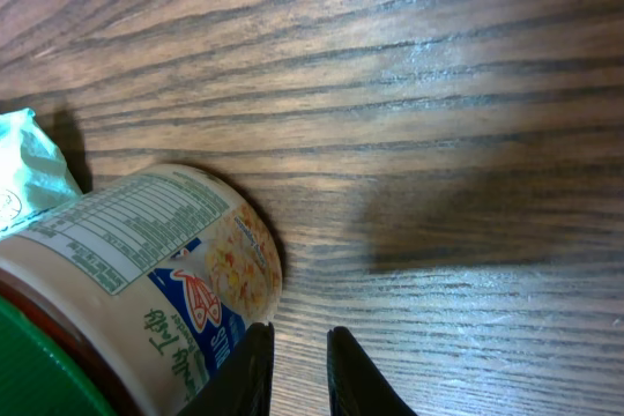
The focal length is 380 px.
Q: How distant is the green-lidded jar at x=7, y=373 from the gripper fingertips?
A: 5.9 centimeters
